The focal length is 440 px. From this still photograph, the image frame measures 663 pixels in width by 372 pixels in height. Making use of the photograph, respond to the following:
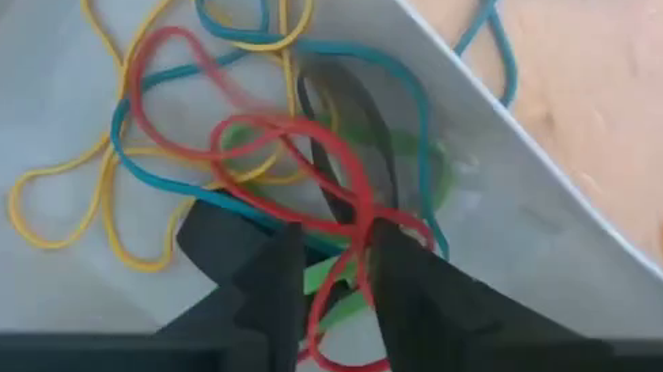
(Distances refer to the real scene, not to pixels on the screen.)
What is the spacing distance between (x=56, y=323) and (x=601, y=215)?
18.6 centimetres

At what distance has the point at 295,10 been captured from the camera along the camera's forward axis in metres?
0.127

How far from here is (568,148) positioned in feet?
0.461

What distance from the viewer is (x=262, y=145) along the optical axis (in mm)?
132

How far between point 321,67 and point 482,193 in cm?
6.5

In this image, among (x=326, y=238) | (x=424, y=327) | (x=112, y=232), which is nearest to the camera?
(x=424, y=327)

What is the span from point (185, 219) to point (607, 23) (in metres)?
0.136

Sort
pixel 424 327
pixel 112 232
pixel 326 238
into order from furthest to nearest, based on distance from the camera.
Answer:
pixel 112 232 > pixel 326 238 > pixel 424 327

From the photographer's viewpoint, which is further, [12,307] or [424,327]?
[12,307]

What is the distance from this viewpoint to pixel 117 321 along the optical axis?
0.152 m

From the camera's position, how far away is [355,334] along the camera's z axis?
158 millimetres

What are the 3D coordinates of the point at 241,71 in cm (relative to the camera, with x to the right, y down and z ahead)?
(-2.8, -3.6, 13.3)

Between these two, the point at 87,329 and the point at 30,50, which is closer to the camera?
the point at 30,50

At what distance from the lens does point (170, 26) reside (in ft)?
0.422

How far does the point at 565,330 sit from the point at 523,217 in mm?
89

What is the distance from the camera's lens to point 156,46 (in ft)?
0.429

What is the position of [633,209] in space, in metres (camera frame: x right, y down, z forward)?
(0.095, 0.007, 0.147)

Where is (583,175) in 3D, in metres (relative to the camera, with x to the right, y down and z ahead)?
(0.078, -0.003, 0.143)

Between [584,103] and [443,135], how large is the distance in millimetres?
43

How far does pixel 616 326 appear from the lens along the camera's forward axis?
15.9 cm

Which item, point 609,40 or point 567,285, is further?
point 567,285

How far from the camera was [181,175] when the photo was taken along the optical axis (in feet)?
0.466
